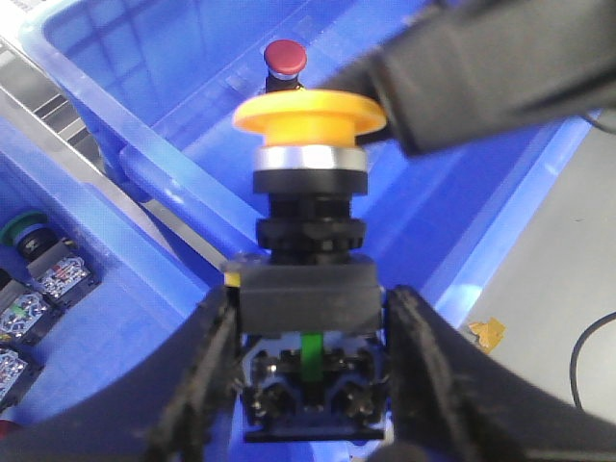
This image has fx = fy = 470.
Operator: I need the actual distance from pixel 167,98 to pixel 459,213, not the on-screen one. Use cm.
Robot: About 29.9 cm
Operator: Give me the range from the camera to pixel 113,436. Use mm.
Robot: About 61 mm
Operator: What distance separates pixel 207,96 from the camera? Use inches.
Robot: About 19.0 in
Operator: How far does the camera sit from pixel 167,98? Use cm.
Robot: About 45.4 cm
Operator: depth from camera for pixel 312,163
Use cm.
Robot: About 11.3 cm
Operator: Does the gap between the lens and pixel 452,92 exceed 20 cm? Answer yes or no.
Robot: No
